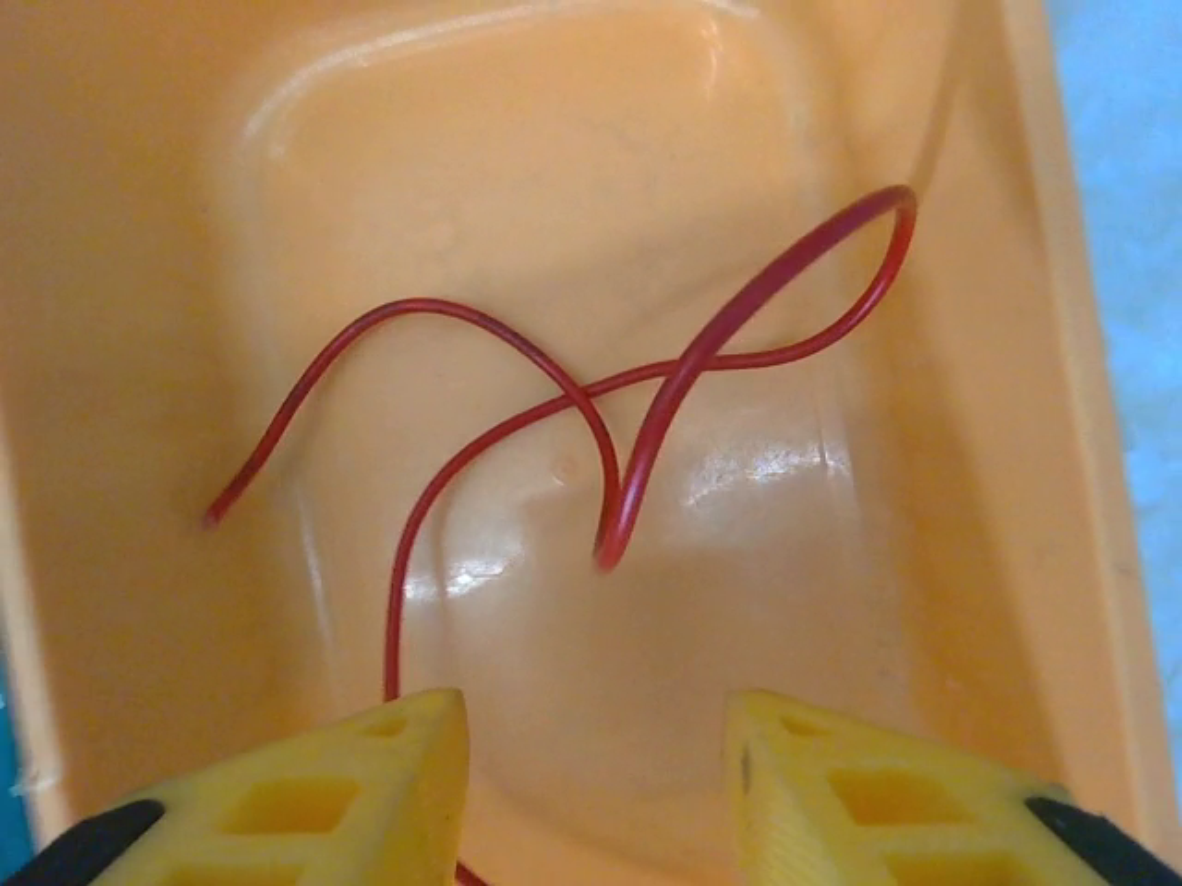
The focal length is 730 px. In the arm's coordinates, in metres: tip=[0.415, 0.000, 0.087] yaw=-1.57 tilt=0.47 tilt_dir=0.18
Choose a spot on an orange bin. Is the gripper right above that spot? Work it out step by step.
Orange bin: at (883, 536)
Spot straight below the gripper: (623, 611)
Error right in the picture ≈ 0.057 m
Error up in the picture ≈ 0.017 m
Picture right, in the arm's axes = (cos(yaw), sin(yaw)) = (cos(-1.57), sin(-1.57)) = (0.001, -1.000)
Picture up, in the arm's axes = (-sin(yaw), cos(yaw)) = (1.000, 0.001)
Move = error right · picture right + error up · picture up = 0.057 · (0.001, -1.000) + 0.017 · (1.000, 0.001) = (0.017, -0.057) m
Goal = tip + move = (0.415, 0.000) + (0.017, -0.057) = (0.432, -0.057) m
Distance to move = √(0.017² + (-0.057)²) = 0.059 m
Lined up (within 0.02 m)? 0.059 ≥ 0.02, so no
